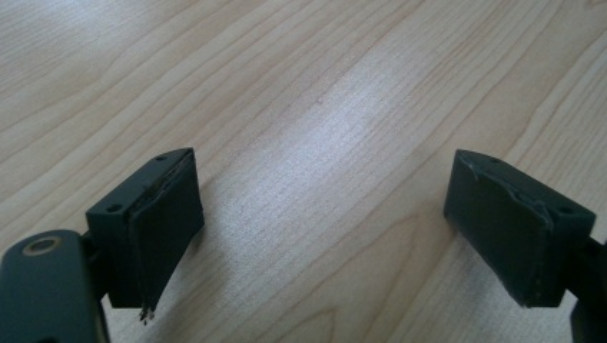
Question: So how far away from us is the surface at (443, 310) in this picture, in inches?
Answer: 3.6 in

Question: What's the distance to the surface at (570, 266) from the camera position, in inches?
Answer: 2.4 in

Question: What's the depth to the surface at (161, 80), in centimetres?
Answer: 12.2 cm

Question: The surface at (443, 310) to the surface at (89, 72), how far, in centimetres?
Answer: 15.4 cm

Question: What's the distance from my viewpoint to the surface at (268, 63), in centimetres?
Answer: 12.6 cm

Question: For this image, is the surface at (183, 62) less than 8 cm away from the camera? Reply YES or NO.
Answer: NO

